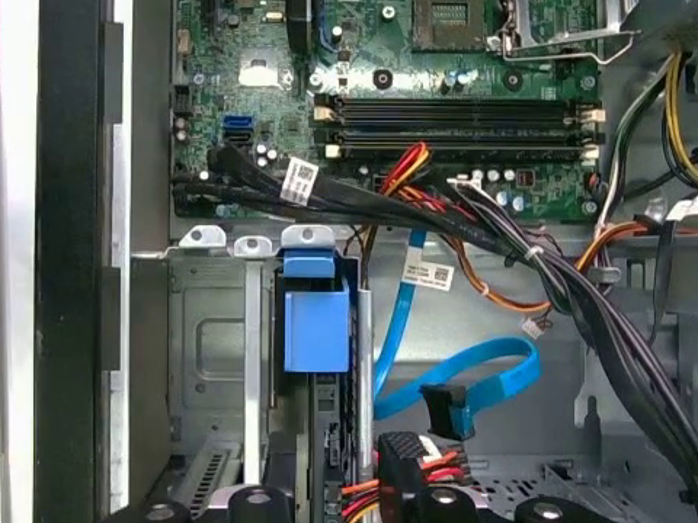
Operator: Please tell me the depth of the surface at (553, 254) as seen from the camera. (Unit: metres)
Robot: 0.279 metres or so.
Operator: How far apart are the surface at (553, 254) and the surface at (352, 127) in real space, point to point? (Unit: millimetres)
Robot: ~126 millimetres
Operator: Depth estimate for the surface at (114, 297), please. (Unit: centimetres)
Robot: The camera is 17.2 centimetres from the surface at (114, 297).
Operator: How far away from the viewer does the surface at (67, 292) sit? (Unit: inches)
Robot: Close to 6.5 inches.
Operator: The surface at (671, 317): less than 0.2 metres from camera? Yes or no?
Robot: no
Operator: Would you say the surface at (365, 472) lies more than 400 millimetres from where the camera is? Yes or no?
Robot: no
